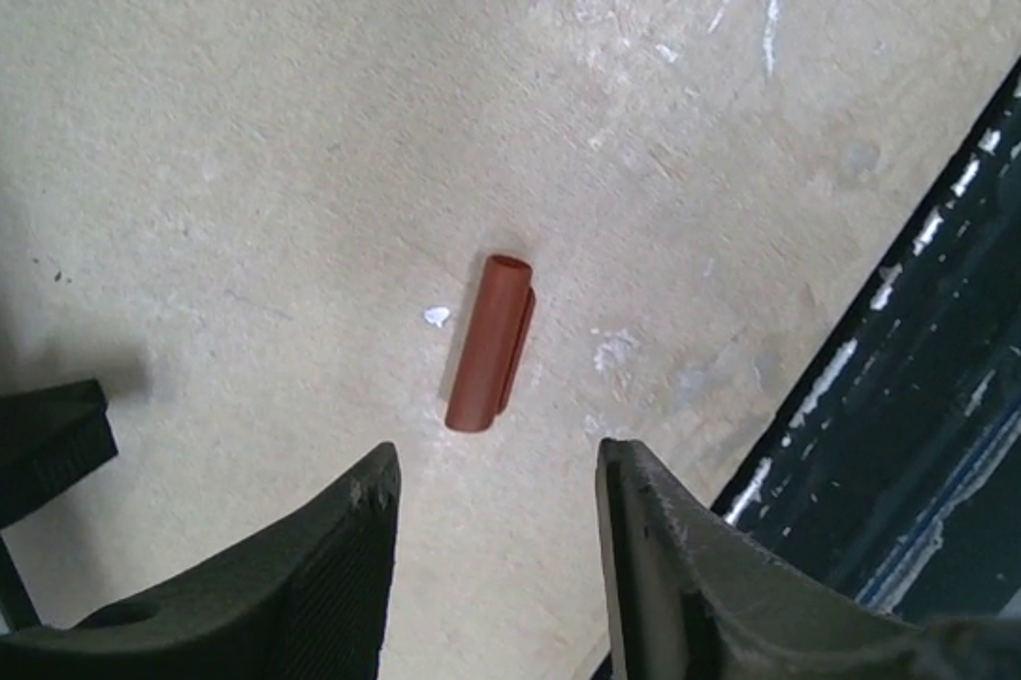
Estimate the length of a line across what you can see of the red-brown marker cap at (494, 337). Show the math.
Actual size ≈ 4.3 cm
Edges: (468, 432), (516, 259)
Size in pixels = sqrt((516 - 468)^2 + (432 - 259)^2) = 180 px
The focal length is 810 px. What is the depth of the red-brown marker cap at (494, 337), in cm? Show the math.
Depth = focal length * actual size / size in pixels = 810 * 4.3 / 180 = 19.4 cm
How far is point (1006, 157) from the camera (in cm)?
20.3
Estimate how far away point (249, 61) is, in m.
0.160
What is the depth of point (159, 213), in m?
0.168
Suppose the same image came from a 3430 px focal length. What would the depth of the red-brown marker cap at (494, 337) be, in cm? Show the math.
Depth = focal length * actual size / size in pixels = 3430 * 4.3 / 180 = 81.9 cm
